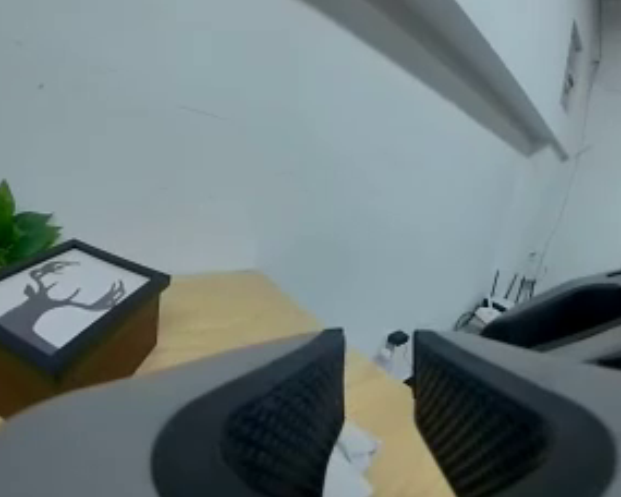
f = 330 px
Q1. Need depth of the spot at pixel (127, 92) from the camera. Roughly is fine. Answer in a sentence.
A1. From where the picture was taken, the spot at pixel (127, 92) is about 18 inches away.

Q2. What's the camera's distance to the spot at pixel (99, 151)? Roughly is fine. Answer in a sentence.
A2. Relative to the camera, the spot at pixel (99, 151) sits at a depth of 19 inches.

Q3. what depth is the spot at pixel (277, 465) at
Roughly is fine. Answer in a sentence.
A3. The estimated depth of the spot at pixel (277, 465) from the camera is 4 inches.

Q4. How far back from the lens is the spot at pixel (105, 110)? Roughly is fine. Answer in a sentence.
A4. The photo places the spot at pixel (105, 110) at a depth of 18 inches.

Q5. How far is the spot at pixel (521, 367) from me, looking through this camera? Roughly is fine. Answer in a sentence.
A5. The estimated depth of the spot at pixel (521, 367) from the camera is 3 inches.

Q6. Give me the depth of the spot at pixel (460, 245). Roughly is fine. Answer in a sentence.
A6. From the look of it, the spot at pixel (460, 245) is 57 inches from the camera.

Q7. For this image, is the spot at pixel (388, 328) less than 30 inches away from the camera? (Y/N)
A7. N

